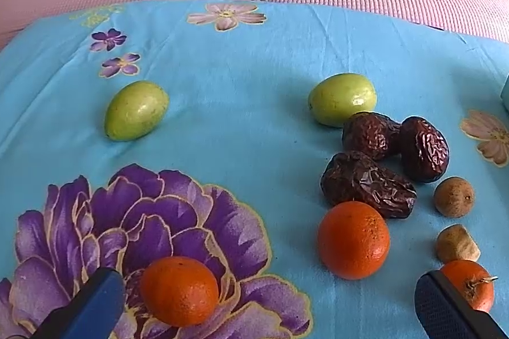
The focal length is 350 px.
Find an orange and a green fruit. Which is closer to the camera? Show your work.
Orange: pixel (354, 238), depth ≈ 15.4 cm
Green fruit: pixel (138, 107), depth ≈ 22.8 cm
Depths: 15.4 < 22.8
Closer to the camera: orange
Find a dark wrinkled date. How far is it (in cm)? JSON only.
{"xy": [354, 176], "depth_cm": 18.3}
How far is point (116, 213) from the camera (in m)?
0.190
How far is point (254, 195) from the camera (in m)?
0.205
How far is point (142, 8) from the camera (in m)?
0.382
